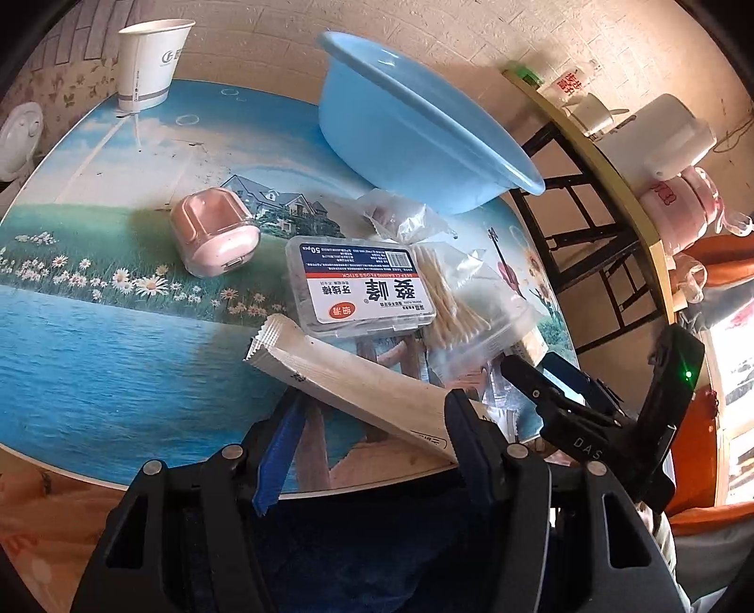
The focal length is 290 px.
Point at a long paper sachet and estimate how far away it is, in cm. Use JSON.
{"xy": [357, 377], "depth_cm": 12.2}
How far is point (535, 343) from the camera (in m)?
0.218
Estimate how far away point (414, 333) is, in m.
0.182
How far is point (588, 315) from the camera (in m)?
1.153
